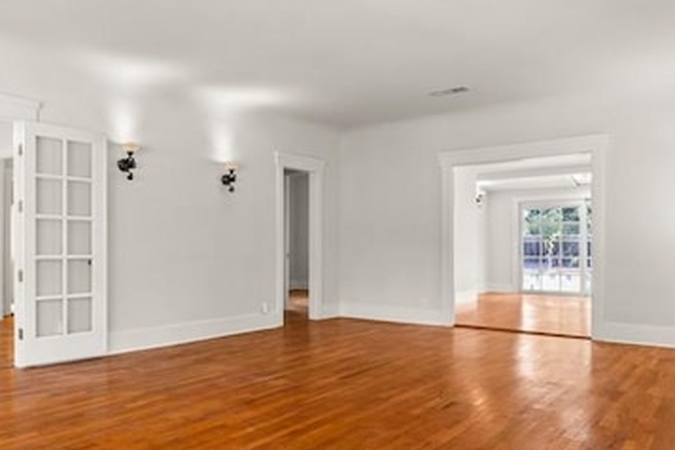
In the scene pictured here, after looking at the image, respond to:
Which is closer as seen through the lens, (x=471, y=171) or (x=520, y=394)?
(x=520, y=394)

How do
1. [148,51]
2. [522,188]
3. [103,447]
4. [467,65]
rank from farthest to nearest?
[522,188] > [467,65] > [148,51] > [103,447]

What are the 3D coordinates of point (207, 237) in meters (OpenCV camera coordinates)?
(-1.57, 0.15, 6.56)

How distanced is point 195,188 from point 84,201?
155 cm

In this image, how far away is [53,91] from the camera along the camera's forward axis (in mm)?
4920

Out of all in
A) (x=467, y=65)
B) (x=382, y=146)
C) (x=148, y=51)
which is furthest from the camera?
(x=382, y=146)

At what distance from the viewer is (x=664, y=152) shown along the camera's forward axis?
6.78 m

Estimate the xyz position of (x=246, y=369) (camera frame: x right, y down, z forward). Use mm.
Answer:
(-811, 1274, 4866)

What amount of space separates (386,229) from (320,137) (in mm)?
1669

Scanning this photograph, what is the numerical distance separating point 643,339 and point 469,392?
3.36 metres

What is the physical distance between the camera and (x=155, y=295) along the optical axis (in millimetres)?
5877

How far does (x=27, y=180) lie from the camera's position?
15.0ft

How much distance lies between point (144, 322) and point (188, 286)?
72 centimetres

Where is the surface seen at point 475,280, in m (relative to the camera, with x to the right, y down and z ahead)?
(2.76, 1.18, 12.42)

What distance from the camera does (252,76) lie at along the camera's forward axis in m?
5.75

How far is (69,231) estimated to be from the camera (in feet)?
16.2

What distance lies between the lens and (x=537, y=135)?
7473mm

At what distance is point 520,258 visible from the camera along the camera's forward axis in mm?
14109

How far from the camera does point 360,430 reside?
3.33 metres

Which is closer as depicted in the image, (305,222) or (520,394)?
(520,394)

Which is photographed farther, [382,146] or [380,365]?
[382,146]

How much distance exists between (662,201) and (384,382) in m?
4.05

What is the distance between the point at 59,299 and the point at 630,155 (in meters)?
6.24
